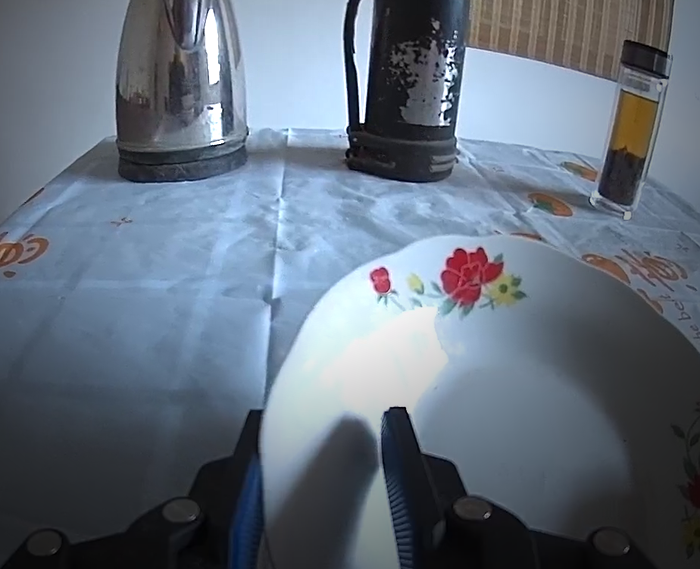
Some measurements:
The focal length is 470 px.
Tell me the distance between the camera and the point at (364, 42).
161.3 centimetres.
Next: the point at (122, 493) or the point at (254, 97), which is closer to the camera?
The point at (122, 493).
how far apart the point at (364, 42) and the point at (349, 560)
181.8 centimetres.
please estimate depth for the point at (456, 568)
6.6 centimetres.
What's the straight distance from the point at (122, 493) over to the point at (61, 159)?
206.3 centimetres.
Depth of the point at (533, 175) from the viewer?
59.9 centimetres.
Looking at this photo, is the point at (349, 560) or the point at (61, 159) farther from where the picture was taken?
The point at (61, 159).
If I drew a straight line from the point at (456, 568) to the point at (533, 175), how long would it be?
61.8 centimetres.
